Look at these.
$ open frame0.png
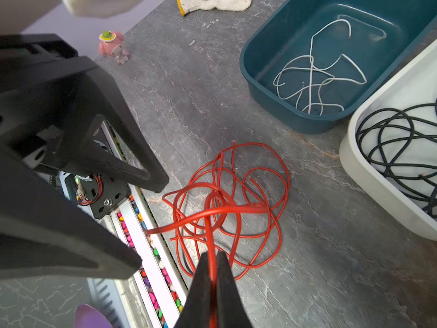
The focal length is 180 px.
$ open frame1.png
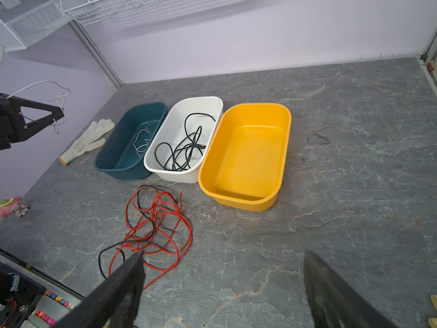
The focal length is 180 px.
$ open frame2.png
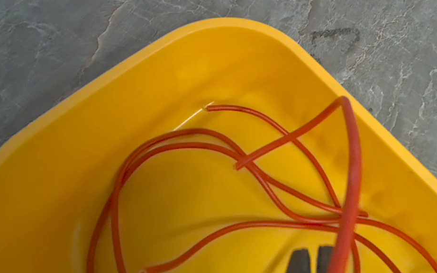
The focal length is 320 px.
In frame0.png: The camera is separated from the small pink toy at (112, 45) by 0.359 m.
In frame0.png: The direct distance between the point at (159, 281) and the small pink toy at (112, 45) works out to 0.418 m.
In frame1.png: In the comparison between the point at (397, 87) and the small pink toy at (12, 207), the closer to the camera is the point at (397, 87).
